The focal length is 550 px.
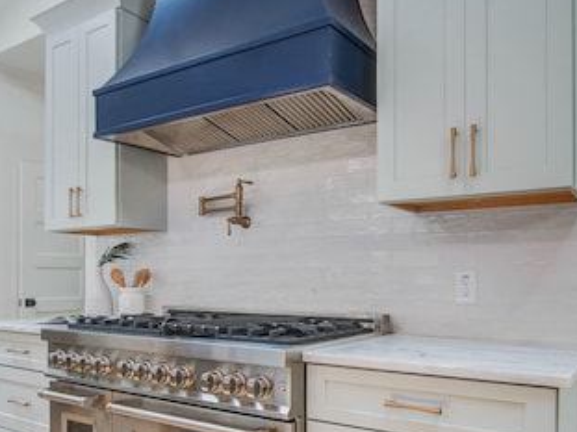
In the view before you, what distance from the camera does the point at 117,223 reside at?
284 centimetres

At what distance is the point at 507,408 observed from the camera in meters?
1.30

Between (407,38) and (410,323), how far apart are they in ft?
3.43

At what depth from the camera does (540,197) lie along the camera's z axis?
5.93 ft

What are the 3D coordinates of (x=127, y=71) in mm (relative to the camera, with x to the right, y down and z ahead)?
(-709, -627, 2595)

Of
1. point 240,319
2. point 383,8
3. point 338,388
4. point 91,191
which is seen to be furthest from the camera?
point 91,191

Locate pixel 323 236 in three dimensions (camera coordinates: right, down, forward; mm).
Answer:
(160, 98, 2418)

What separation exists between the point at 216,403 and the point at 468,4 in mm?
1514

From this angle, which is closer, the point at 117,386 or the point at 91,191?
the point at 117,386

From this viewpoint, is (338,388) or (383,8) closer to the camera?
(338,388)

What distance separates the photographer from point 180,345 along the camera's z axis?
1855 mm

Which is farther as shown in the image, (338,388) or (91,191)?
(91,191)

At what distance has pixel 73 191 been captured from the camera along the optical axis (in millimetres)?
3036

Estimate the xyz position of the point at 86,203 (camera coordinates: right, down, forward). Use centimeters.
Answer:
(-105, -5, 297)

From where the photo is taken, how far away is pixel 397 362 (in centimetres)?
145

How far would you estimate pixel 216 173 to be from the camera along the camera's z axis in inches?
113

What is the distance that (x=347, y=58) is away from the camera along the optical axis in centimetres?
197

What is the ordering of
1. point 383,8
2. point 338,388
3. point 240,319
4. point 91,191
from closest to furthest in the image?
point 338,388, point 383,8, point 240,319, point 91,191

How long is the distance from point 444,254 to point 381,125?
56cm

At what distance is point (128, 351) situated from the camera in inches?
80.5

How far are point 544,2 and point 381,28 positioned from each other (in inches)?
20.7

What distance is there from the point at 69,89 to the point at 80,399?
5.61 feet

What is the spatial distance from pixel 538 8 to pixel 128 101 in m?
1.66
